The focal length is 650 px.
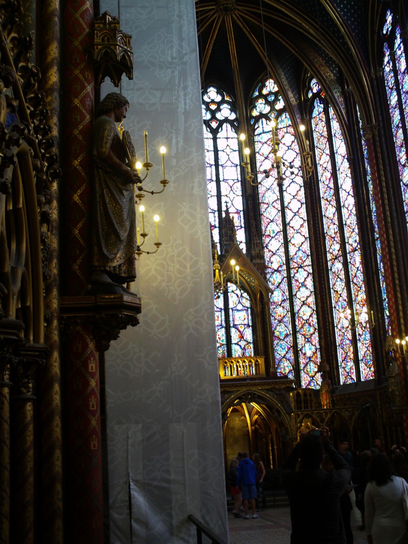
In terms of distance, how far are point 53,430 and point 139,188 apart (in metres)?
2.13

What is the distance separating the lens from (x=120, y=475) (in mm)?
5180

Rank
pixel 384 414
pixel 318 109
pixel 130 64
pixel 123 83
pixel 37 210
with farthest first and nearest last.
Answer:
pixel 318 109
pixel 384 414
pixel 123 83
pixel 130 64
pixel 37 210

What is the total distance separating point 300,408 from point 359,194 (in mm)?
6299

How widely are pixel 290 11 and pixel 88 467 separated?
1713 centimetres

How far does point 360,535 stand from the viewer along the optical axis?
878 cm

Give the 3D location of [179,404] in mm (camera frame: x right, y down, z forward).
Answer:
(-202, 1103, 5449)

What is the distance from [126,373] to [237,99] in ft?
59.0

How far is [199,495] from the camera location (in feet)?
17.1

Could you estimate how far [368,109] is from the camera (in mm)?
17641

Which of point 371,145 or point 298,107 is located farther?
point 298,107

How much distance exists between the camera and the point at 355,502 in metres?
8.66

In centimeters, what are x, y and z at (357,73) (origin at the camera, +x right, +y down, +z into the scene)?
(427, -552, 1816)

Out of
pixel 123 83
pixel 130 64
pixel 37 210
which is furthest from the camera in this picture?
pixel 123 83

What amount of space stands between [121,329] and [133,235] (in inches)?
27.2

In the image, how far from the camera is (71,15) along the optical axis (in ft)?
17.8

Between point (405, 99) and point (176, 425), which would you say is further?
point (405, 99)

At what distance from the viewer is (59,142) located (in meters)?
5.06

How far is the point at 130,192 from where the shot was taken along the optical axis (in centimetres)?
486

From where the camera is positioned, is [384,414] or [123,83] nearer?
[123,83]

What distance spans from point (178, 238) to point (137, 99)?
1448 mm

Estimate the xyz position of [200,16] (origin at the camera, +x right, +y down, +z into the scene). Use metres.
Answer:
(-0.12, -7.72, 19.69)

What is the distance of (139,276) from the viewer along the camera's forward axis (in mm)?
5734
